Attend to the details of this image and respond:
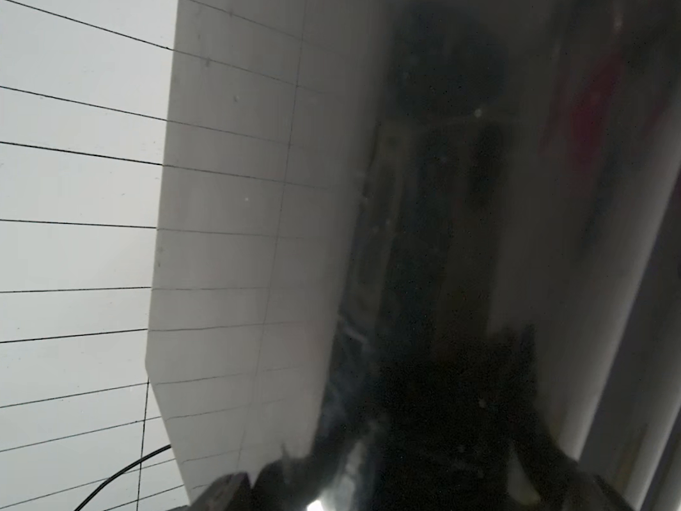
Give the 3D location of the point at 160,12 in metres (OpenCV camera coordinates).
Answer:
(-0.214, -0.279, 0.576)

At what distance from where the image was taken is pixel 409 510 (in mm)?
78

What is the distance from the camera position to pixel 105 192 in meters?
0.60

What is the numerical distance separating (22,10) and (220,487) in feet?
1.95

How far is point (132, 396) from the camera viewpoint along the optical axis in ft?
2.24

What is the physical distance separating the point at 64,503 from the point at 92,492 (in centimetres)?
3.1

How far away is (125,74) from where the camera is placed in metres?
0.57

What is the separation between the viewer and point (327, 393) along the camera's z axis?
0.285 ft

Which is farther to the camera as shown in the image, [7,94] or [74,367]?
[74,367]

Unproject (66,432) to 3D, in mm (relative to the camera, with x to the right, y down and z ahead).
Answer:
(-359, 222, 653)

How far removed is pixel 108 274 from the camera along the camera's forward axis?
62.4 cm

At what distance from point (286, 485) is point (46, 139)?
0.58 metres

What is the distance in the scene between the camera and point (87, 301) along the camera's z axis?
24.44 inches

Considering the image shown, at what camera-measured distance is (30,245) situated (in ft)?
1.89

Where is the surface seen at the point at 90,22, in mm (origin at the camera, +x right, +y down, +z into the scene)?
(-276, -248, 547)

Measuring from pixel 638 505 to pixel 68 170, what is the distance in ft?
2.07

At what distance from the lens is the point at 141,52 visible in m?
0.58

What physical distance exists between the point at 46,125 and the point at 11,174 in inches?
2.46
